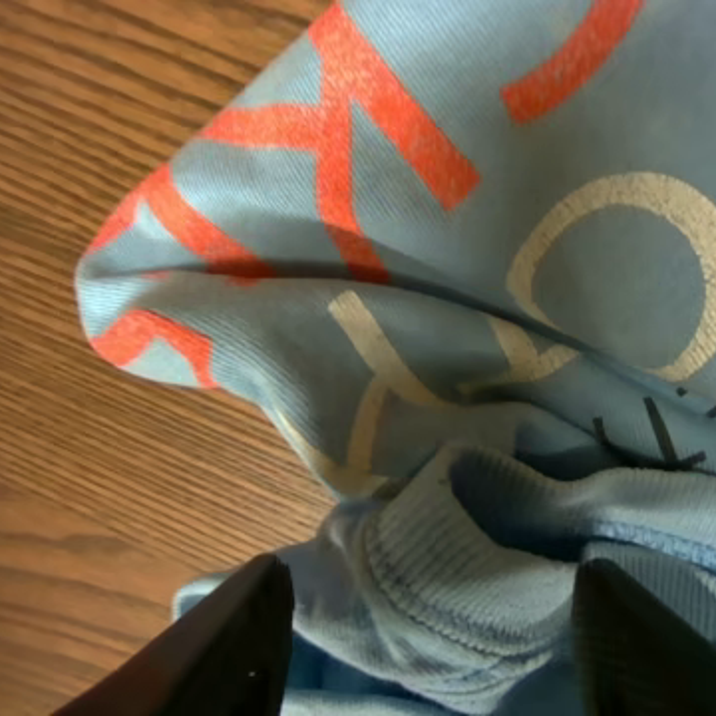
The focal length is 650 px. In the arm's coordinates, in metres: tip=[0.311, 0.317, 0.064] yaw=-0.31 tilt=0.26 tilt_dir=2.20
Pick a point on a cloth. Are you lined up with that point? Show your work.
Cloth: at (609, 259)
Where the gripper would land: (442, 553)
Gap right in the image ≈ 0.024 m
Gap up in the image ≈ 0.047 m
Image right, in the arm's axes = (cos(yaw), sin(yaw)) = (cos(-0.31), sin(-0.31)) = (0.952, -0.305)
Image up, in the arm's axes = (-sin(yaw), cos(yaw)) = (0.305, 0.952)
Move = gap right × image right + gap up × image up = 0.024 × (0.952, -0.305) + 0.047 × (0.305, 0.952) = (0.037, 0.037) m
New position = tip + move = (0.311, 0.317) + (0.037, 0.037) = (0.348, 0.354) m
Length of the move = √(0.037² + 0.037²) = 0.052 m
Lined up (within 0.02 m)? 0.052 ≥ 0.02, so no
